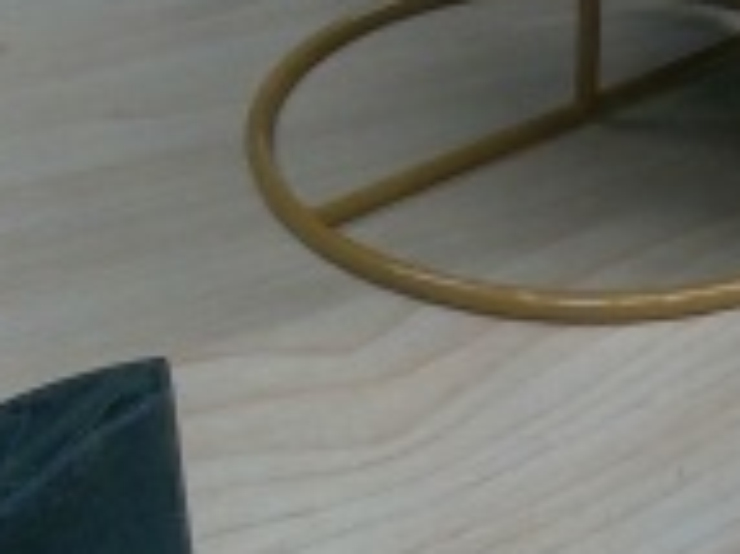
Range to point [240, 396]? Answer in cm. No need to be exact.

21 cm

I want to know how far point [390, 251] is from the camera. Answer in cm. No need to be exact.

24 cm

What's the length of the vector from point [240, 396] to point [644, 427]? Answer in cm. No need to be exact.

7 cm

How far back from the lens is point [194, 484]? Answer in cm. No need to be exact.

19 cm

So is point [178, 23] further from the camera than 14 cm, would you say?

yes

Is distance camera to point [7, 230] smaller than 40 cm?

yes

